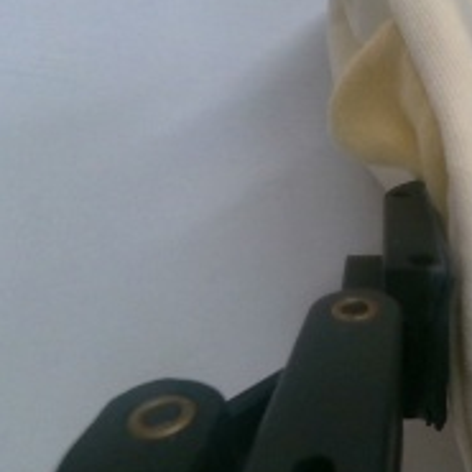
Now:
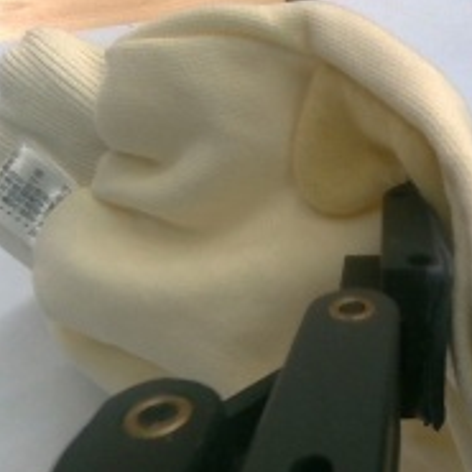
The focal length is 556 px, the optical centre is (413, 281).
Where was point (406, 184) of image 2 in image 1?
moved
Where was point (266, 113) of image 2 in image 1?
out of view
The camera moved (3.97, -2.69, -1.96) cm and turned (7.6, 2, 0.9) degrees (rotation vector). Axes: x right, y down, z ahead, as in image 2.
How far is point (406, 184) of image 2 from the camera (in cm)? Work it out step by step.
Match in image 1: it moved, so can't triangulate
Depth ~ 11.7 cm
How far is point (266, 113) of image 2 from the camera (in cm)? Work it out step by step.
Match in image 1: out of view, so can't triangulate
Depth ~ 11.4 cm
